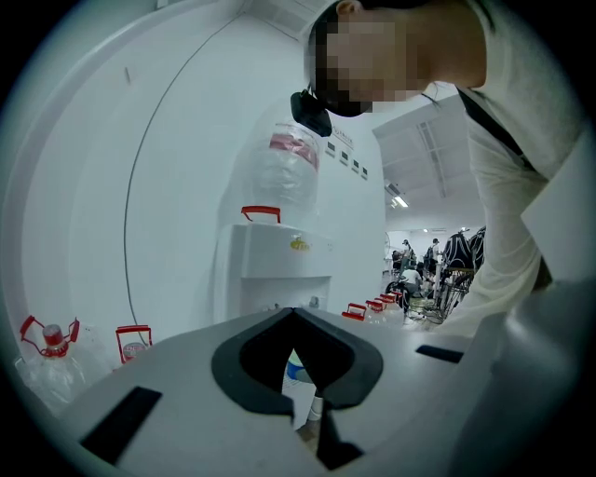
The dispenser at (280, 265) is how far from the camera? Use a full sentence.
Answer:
The depth of the dispenser at (280, 265) is 28.9 centimeters.
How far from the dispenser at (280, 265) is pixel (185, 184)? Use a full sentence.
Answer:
The straight-line distance between pixel (185, 184) and the dispenser at (280, 265) is 42.8 centimeters.
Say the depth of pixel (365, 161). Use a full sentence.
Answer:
Along the camera's viewing axis, pixel (365, 161) is 103.6 centimeters out.
